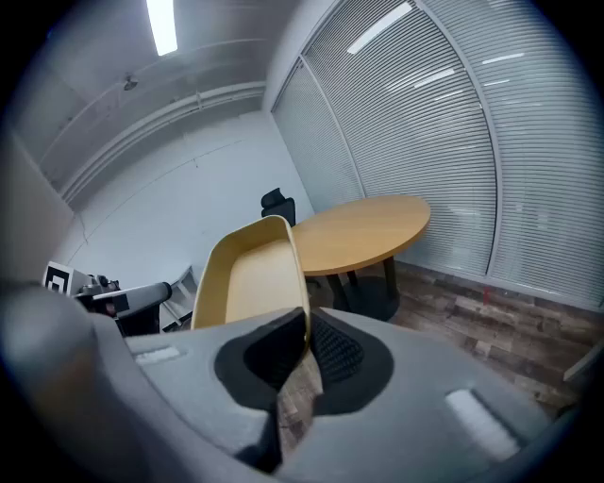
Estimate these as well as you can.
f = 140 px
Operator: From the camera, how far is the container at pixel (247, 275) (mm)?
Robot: It's about 166mm away.
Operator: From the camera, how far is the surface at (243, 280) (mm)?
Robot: It's about 162mm away.
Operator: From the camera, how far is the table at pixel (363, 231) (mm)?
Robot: It's about 644mm away.
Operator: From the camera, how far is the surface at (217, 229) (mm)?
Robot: It's about 2034mm away.
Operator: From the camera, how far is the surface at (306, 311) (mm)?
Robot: It's about 105mm away.
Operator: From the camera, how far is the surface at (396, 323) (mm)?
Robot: It's about 847mm away.
